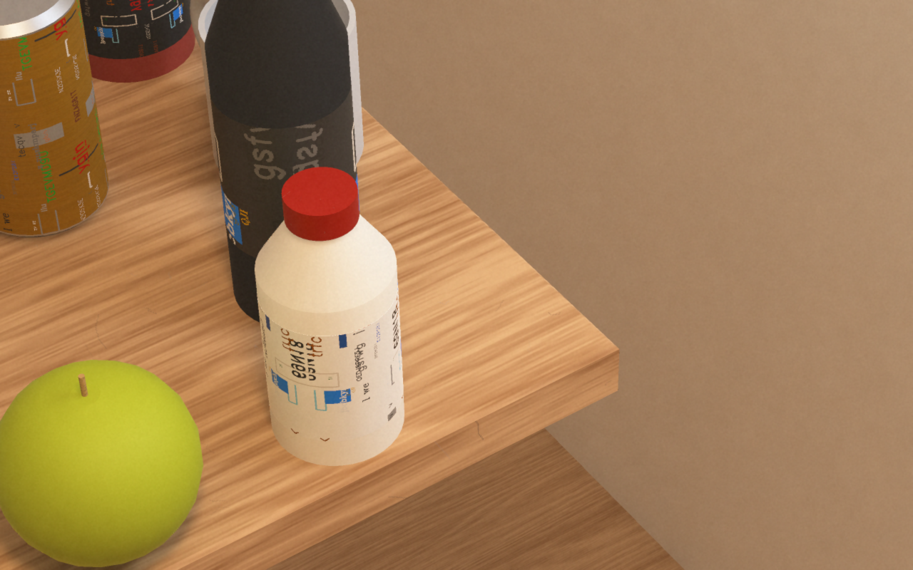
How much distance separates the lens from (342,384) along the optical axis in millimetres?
916

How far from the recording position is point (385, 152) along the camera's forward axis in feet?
3.616

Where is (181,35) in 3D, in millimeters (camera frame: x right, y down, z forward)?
(-140, -128, 1149)

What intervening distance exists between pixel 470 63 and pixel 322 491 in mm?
804

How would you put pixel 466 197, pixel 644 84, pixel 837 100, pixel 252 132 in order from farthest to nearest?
1. pixel 466 197
2. pixel 644 84
3. pixel 837 100
4. pixel 252 132

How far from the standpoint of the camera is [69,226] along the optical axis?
1057mm

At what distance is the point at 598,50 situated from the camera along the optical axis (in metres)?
1.528

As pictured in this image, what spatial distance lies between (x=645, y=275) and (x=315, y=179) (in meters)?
0.735

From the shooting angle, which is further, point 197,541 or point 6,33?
point 6,33

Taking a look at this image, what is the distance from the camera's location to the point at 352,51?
3.456 ft

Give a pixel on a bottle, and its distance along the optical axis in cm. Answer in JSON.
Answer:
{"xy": [330, 324], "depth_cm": 89.2}

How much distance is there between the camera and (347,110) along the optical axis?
95.1cm

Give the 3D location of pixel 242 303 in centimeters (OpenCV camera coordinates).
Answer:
(-9.7, 0.9, 101.6)

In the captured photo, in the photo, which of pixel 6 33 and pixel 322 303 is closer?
pixel 322 303

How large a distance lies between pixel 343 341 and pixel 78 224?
22.0 centimetres

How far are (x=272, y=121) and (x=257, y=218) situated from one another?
0.056m

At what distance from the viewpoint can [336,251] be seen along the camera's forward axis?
88.5 cm

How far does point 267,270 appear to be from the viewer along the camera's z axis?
2.946 ft
